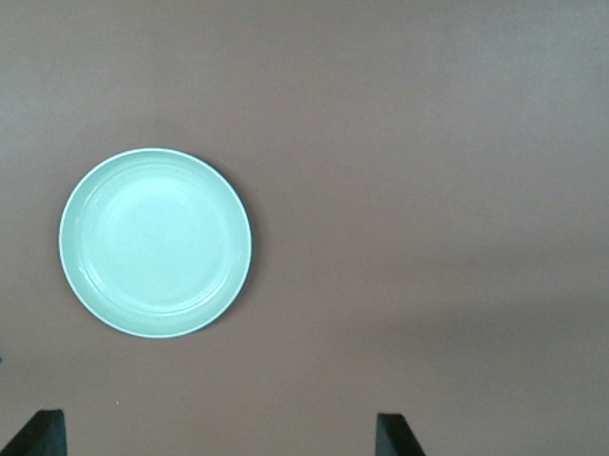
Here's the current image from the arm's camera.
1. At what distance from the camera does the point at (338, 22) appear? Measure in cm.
About 54.3 cm
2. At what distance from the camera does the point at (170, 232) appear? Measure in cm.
About 55.1 cm
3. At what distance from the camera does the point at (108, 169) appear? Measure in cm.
About 52.4 cm
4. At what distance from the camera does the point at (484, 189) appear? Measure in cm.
About 57.7 cm
